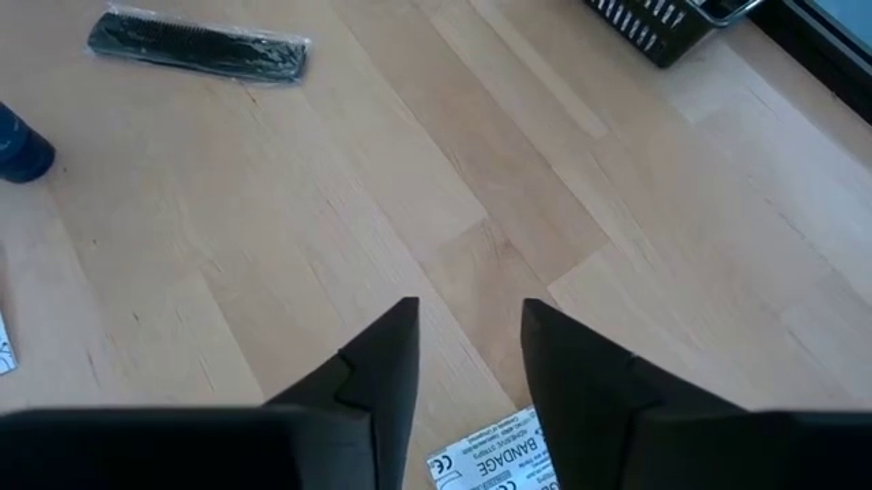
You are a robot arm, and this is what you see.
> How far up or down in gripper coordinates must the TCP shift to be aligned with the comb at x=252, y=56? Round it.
3 inches up
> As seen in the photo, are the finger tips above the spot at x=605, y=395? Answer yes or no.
yes
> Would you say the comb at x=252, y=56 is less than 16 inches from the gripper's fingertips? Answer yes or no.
yes
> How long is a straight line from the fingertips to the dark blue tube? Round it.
approx 10 inches
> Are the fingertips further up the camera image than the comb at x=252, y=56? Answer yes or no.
no
